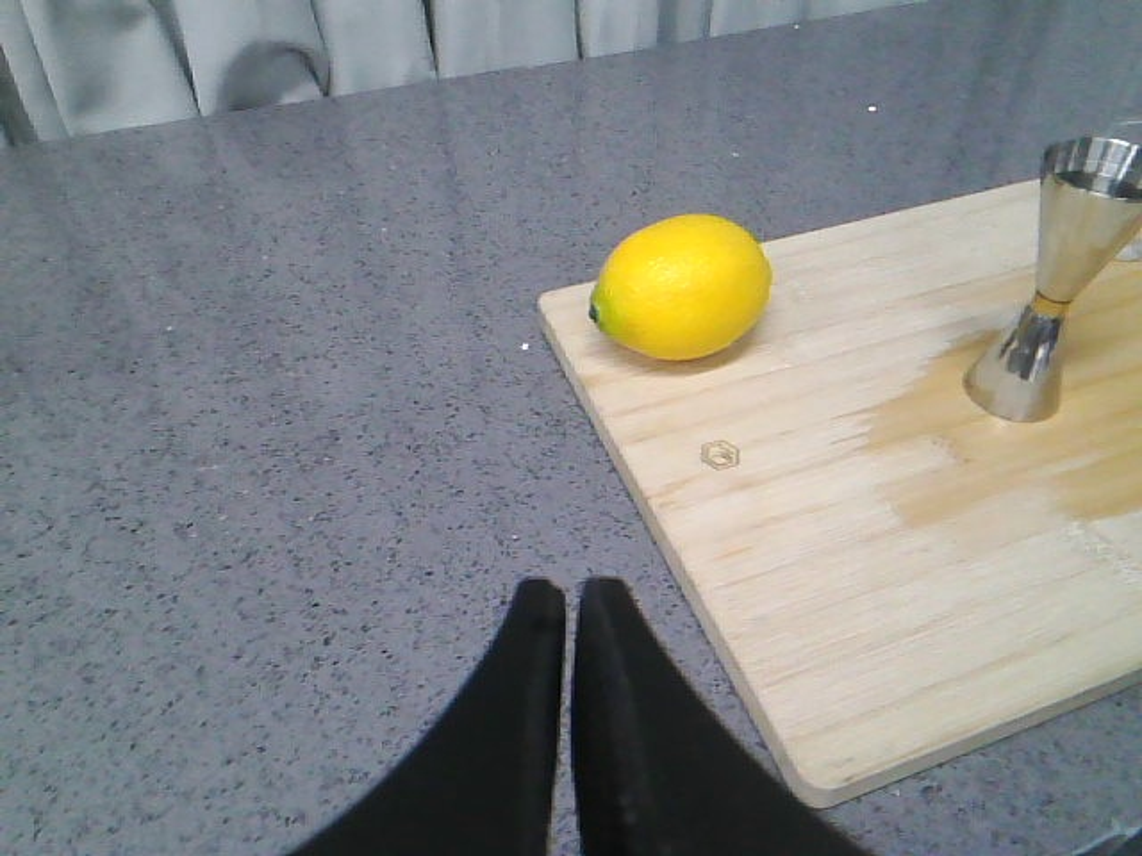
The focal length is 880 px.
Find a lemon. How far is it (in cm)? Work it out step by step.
Pixel: (680, 289)
Endpoints: (611, 255), (757, 317)
Span in the image = √((757 - 611)² + (317 - 255)²) = 159 px
Real span ≈ 7.2 cm
Depth = focal length · real span / span in the image = 880 · 7.2 / 159 = 39.8 cm
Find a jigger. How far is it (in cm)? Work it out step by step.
Pixel: (1092, 173)
Endpoints: (1009, 420), (1110, 140)
Span in the image = √((1110 - 1009)² + (420 - 140)²) = 298 px
Real span ≈ 12.1 cm
Depth = focal length · real span / span in the image = 880 · 12.1 / 298 = 35.7 cm
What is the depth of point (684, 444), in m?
0.386
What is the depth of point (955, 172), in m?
0.588
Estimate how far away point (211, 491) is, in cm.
39.5
